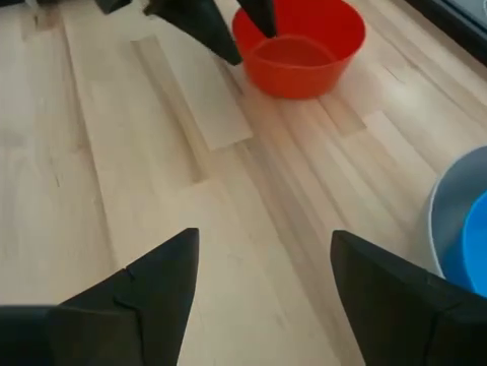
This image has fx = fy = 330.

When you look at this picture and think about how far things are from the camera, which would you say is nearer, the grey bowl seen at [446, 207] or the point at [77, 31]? The grey bowl seen at [446, 207].
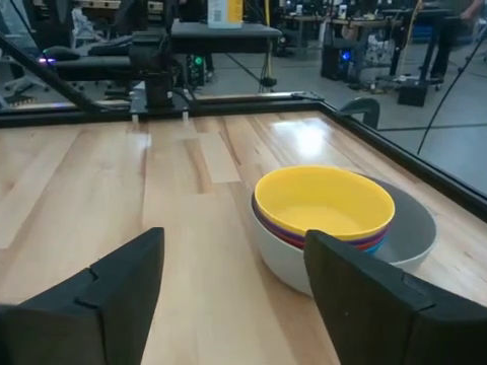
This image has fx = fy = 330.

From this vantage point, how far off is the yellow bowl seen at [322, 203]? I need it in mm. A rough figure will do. 337 millimeters.
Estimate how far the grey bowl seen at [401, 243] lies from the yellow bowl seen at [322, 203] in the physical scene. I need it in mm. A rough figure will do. 77 millimeters.
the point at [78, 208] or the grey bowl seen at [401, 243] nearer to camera The grey bowl seen at [401, 243].
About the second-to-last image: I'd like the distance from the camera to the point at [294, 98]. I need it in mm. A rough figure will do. 307 millimeters.
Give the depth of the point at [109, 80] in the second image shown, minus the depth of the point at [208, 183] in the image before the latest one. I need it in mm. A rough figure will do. 727 millimeters.
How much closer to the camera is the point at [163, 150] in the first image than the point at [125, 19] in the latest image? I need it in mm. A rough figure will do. 135 millimeters.
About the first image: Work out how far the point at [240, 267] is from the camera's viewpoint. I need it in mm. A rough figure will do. 229 millimeters.
